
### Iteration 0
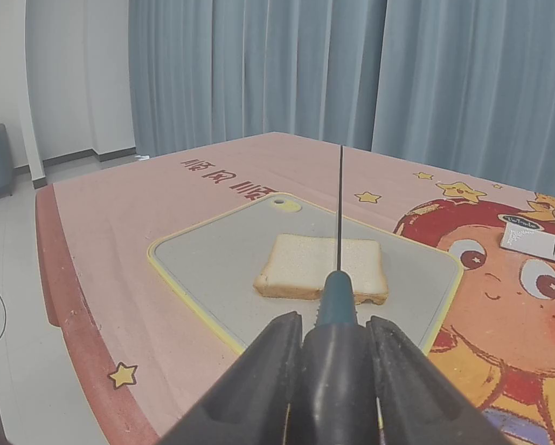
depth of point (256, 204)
0.36m
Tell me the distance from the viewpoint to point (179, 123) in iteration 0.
2.25m
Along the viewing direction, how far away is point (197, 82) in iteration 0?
1.87m

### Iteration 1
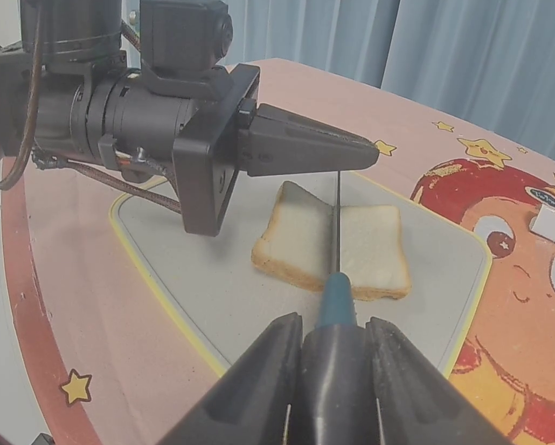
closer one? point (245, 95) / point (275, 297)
point (245, 95)
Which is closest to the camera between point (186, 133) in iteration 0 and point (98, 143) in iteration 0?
point (186, 133) in iteration 0
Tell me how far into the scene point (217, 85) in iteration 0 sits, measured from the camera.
1.72m

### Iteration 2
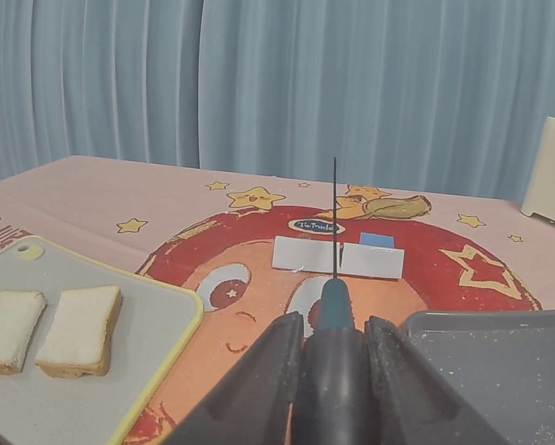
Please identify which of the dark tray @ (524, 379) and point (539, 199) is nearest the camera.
the dark tray @ (524, 379)
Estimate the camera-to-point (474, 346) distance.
0.16m
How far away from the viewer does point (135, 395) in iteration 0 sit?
0.15m
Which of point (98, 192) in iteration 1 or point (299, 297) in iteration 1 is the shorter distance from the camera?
point (299, 297) in iteration 1
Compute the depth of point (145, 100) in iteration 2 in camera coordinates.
1.04m
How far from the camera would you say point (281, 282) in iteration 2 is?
0.24m
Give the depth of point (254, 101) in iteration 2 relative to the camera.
0.92m
